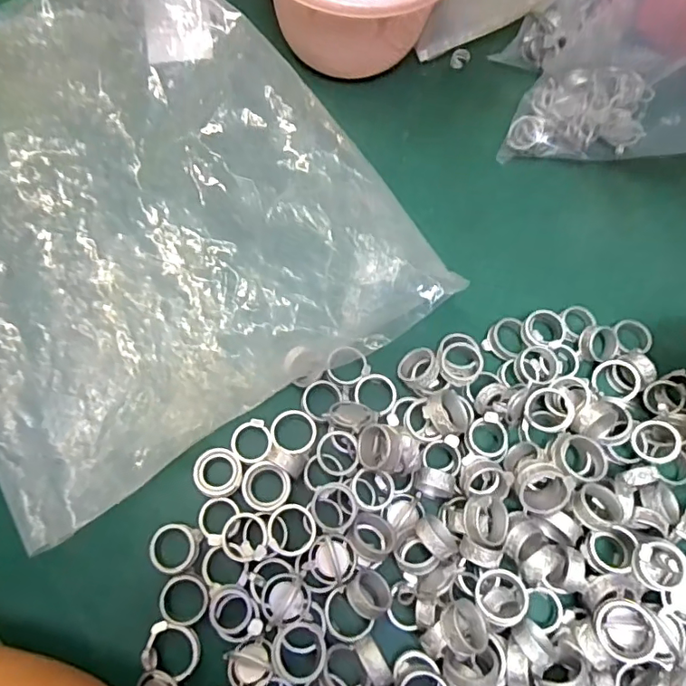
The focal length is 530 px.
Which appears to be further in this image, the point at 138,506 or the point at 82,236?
the point at 82,236

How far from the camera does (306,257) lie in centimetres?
34.3

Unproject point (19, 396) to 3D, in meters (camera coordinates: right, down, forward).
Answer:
(-0.195, 0.032, 0.308)

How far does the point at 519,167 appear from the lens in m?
0.419

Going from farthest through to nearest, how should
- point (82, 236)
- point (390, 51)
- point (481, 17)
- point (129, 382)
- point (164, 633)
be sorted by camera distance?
point (481, 17)
point (390, 51)
point (82, 236)
point (129, 382)
point (164, 633)

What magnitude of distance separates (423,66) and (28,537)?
1.443 ft

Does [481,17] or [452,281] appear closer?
[452,281]

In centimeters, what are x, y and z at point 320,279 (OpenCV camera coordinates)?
(-1.6, -4.2, 34.4)

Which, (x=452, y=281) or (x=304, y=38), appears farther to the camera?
(x=304, y=38)

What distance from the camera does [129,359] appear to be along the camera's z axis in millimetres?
329

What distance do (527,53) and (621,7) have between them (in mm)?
80

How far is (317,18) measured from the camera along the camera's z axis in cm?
36.1

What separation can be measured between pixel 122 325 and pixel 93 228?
0.078 metres

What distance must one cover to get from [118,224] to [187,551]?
22.4 cm

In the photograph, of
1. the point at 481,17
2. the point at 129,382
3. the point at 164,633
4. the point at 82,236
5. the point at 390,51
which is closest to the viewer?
the point at 164,633

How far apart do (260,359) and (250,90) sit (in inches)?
7.73

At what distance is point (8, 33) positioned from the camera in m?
0.401

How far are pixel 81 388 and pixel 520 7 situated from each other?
446 mm

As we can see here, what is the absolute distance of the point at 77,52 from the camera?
397mm

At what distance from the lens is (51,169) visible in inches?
14.53

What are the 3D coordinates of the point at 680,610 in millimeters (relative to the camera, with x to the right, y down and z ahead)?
(172, 137, 284)

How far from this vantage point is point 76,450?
0.307 metres

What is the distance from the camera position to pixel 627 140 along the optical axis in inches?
16.55
